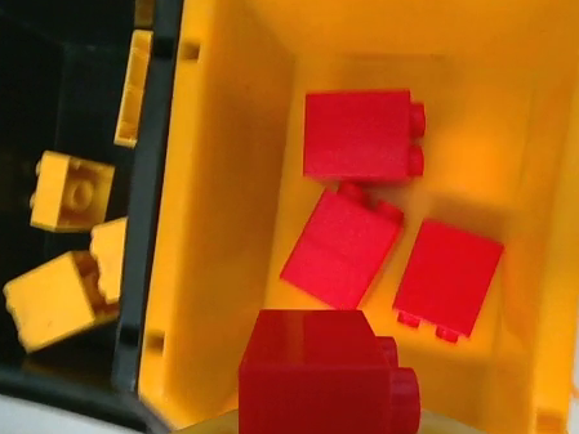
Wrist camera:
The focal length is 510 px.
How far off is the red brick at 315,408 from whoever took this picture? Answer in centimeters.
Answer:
It's about 6.1 cm away.
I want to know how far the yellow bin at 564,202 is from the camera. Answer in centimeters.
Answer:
It's roughly 12.5 cm from the lens.
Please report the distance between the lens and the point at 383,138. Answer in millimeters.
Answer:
Roughly 185 mm.
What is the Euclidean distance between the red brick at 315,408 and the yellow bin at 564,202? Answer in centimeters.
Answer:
roughly 9.6 cm
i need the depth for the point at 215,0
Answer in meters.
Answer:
Somewhere near 0.156 m.
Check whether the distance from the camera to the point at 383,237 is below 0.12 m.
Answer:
No.
